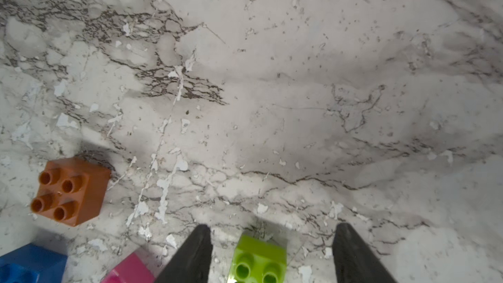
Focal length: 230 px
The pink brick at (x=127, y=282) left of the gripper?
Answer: Yes.
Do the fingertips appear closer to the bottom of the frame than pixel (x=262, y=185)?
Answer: Yes.
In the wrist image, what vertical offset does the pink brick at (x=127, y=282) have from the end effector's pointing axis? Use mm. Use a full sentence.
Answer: In the end effector frame, the vertical misalignment between the approach axis and the pink brick at (x=127, y=282) is 63 millimeters down.
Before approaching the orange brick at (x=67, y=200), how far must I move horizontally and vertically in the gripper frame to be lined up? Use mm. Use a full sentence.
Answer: In the gripper frame, pointing the fingers straight at the orange brick at (x=67, y=200) calls for a shift of 127 millimeters left and 27 millimeters down.
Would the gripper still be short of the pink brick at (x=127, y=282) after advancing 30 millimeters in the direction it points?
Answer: No.
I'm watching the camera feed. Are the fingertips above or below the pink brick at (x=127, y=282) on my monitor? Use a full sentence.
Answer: In the photo, the fingertips are above the pink brick at (x=127, y=282).
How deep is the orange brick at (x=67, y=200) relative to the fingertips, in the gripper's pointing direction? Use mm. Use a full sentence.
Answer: The forward distance from the fingertips along the tool axis to the orange brick at (x=67, y=200) is 43 millimeters.
